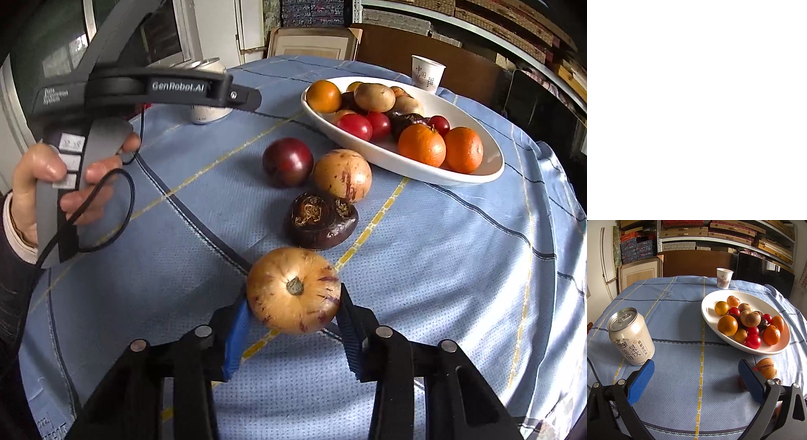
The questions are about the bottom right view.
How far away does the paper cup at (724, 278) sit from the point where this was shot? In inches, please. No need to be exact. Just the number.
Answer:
15
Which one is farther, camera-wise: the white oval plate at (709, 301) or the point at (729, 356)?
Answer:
white oval plate at (709, 301)
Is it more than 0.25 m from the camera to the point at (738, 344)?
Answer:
Nope
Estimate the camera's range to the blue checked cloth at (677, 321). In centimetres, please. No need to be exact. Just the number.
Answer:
25
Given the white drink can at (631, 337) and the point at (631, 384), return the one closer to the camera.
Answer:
point at (631, 384)
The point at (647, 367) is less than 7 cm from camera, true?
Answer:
Nope
